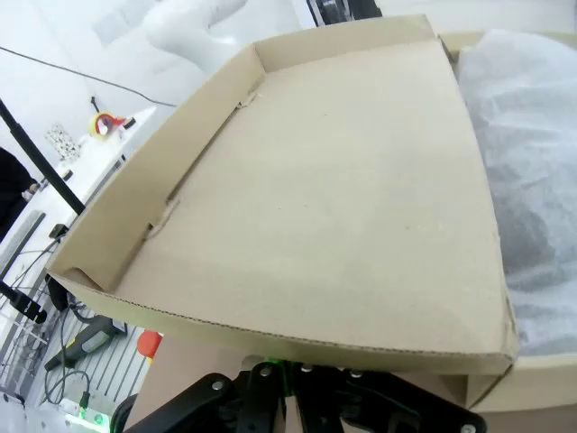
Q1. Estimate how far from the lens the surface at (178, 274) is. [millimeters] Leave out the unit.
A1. 154

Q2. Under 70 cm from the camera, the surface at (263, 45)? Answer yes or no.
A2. Yes

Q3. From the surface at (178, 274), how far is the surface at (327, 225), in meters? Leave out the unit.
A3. 0.076

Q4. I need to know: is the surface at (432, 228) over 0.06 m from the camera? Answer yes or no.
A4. Yes

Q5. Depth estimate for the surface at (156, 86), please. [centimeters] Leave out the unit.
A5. 224.4

